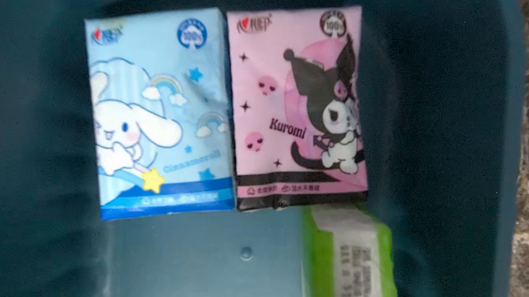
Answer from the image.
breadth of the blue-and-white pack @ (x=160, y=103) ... 5.1 centimeters.
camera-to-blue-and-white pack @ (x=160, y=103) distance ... 12.4 centimeters.
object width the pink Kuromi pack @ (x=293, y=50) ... 4.8 centimeters.
